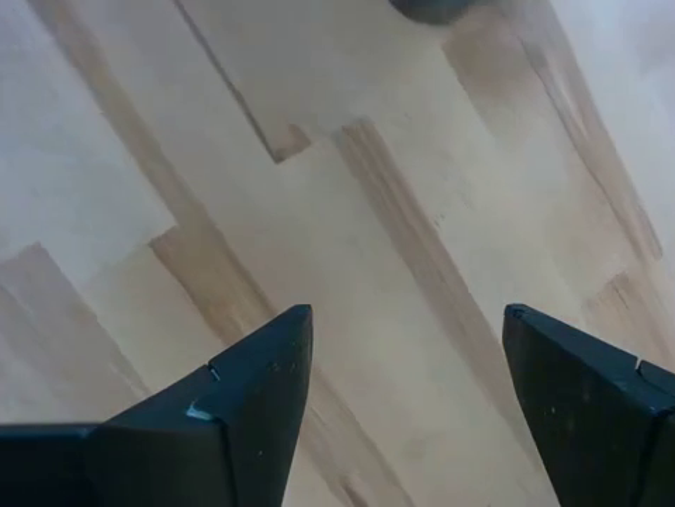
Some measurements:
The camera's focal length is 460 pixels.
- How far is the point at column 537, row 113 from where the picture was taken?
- Maybe 205 mm.
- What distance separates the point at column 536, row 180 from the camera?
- 207 mm from the camera.
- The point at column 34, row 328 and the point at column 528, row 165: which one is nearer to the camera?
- The point at column 34, row 328 is closest.
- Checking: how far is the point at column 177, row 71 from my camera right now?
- About 181 mm.
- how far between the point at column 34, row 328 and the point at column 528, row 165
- Estimated: 213 mm.
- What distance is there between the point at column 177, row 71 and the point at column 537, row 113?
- Around 156 mm.
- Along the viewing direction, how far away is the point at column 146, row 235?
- Estimated at 182 mm.
